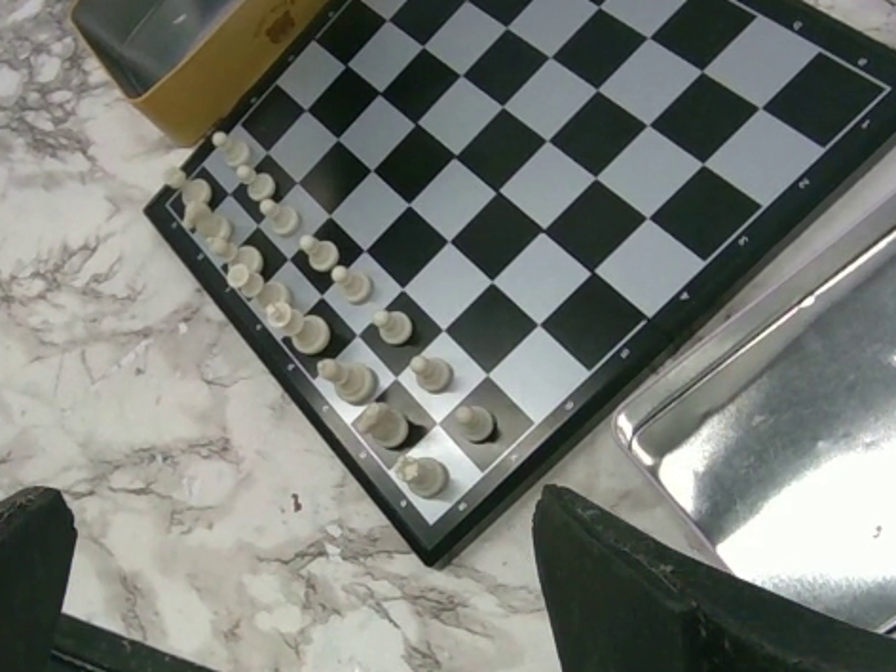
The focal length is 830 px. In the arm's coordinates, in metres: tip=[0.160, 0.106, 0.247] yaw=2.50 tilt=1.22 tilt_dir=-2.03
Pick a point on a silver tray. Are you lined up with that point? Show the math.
Silver tray: at (877, 431)
Spot straight below the gripper: (571, 592)
Error right in the image ≈ 0.121 m
Error up in the image ≈ 0.053 m
Image right, in the arm's axes = (cos(yaw), sin(yaw)) = (cos(2.50), sin(2.50)) = (-0.801, 0.598)
Image up, in the arm's axes = (-sin(yaw), cos(yaw)) = (-0.598, -0.801)
Move = error right · image right + error up · image up = 0.121 · (-0.801, 0.598) + 0.053 · (-0.598, -0.801) = (-0.129, 0.030) m
Target = tip + move = (0.160, 0.106) + (-0.129, 0.030) = (0.031, 0.136) m
Distance to move = √((-0.129)² + 0.030²) = 0.132 m
Lined up (within 0.02 m)? 0.132 ≥ 0.02, so no
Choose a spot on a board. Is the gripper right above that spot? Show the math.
Board: at (560, 133)
Spot straight below the gripper: (571, 592)
Error right in the image ≈ 0.021 m
Error up in the image ≈ 0.206 m
Image right, in the arm's axes = (cos(yaw), sin(yaw)) = (cos(2.50), sin(2.50)) = (-0.801, 0.598)
Image up, in the arm's axes = (-sin(yaw), cos(yaw)) = (-0.598, -0.801)
Move = error right · image right + error up · image up = 0.021 · (-0.801, 0.598) + 0.206 · (-0.598, -0.801) = (-0.140, -0.152) m
Target = tip + move = (0.160, 0.106) + (-0.140, -0.152) = (0.020, -0.046) m
Distance to move = √((-0.140)² + (-0.152)²) = 0.207 m
Lined up (within 0.02 m)? 0.207 ≥ 0.02, so no
